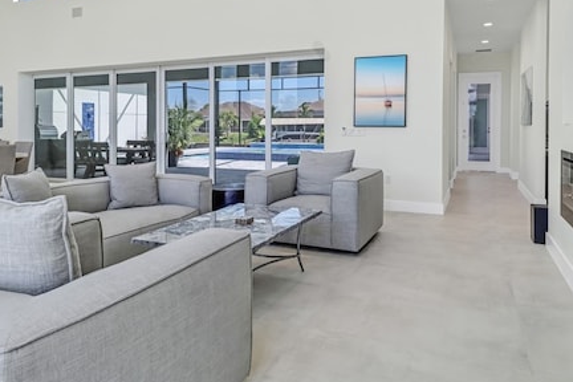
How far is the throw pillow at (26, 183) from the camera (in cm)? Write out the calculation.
Edges: (1, 192), (50, 182)
Actual size ≈ 31.0 cm
Apparent size = sqrt((50 - 1)^2 + (192 - 182)^2) = 50 px
Focal length ≈ 410 px
Distance = focal length * actual size / apparent size = 410 * 31.0 / 50 = 254.2 cm
